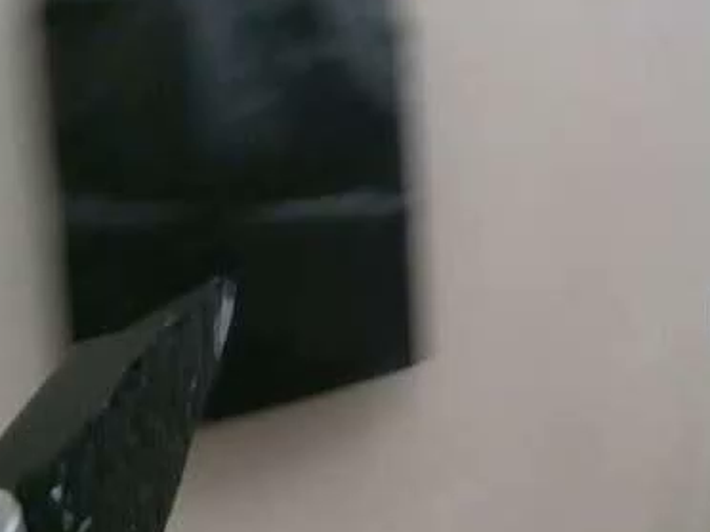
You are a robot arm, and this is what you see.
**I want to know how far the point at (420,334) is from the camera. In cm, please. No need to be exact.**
Its depth is about 58 centimetres.

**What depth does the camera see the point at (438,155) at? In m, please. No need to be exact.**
Around 0.63 metres.

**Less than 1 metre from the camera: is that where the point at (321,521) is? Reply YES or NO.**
YES

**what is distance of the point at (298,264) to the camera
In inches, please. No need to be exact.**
Estimated at 20 inches.

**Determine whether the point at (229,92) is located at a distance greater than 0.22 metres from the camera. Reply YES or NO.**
YES

